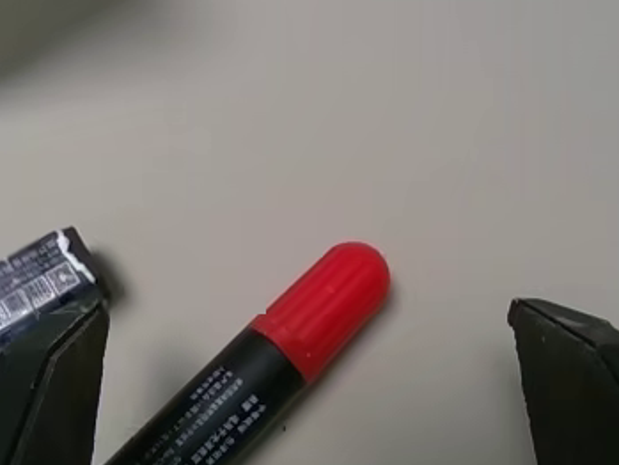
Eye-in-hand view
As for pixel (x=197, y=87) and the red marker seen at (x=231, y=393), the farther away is pixel (x=197, y=87).
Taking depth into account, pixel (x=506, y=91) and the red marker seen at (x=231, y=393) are 105 mm apart.
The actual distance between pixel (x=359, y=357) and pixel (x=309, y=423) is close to 18 mm.
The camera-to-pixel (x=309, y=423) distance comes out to 147 mm.
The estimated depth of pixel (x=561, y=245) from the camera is 168 mm.
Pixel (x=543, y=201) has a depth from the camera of 172 mm.
